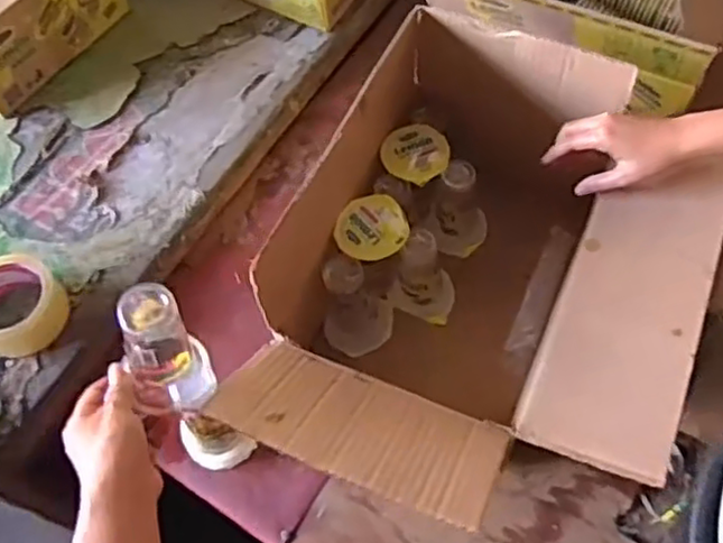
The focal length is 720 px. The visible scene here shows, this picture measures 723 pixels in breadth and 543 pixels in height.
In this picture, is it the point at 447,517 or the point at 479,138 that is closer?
the point at 447,517

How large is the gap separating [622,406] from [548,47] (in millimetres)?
339

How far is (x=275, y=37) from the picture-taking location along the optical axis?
38.09 inches

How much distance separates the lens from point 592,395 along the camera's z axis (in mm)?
626

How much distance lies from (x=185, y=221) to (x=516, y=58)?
421mm

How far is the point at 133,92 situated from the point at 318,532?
586 millimetres

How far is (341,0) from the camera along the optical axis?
952 mm

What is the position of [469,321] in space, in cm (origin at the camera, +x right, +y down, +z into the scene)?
(12.1, 5.4, 81.5)

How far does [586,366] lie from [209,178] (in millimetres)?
489

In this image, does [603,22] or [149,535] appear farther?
[603,22]

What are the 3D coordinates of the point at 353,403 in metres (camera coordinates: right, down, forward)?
(-0.006, 0.109, 0.624)

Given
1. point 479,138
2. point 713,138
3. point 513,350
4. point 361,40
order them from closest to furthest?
point 713,138 < point 513,350 < point 479,138 < point 361,40

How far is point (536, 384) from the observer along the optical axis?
0.64 m

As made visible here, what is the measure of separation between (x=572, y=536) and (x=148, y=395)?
42.1cm

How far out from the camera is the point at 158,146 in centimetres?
89.9

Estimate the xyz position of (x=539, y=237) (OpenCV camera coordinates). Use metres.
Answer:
(0.216, -0.042, 0.869)

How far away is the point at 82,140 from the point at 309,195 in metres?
0.42

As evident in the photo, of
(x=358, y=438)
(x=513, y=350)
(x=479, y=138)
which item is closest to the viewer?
(x=358, y=438)

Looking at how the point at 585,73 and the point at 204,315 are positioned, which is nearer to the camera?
the point at 585,73

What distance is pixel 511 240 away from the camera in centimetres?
87.3

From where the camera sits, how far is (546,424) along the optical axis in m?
0.62

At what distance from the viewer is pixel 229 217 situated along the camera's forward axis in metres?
0.87

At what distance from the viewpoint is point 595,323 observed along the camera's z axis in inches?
26.04
